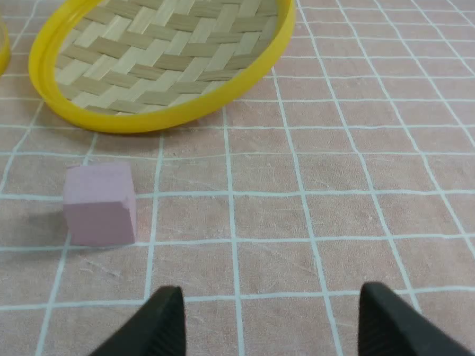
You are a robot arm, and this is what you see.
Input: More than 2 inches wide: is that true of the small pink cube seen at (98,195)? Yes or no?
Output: No.
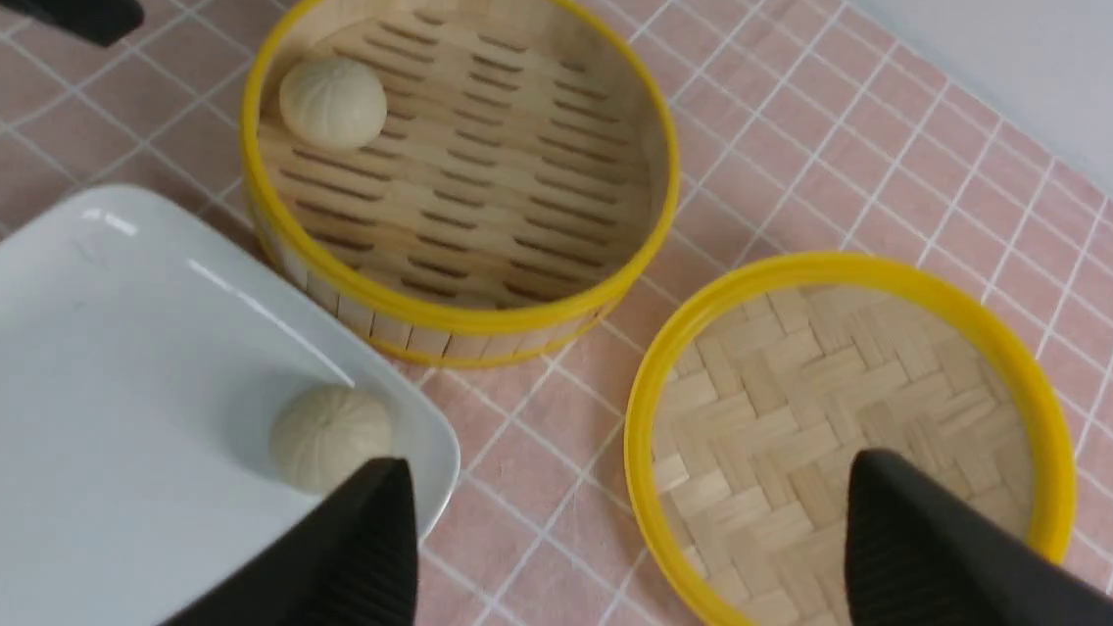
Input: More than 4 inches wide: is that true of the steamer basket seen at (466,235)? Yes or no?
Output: Yes.
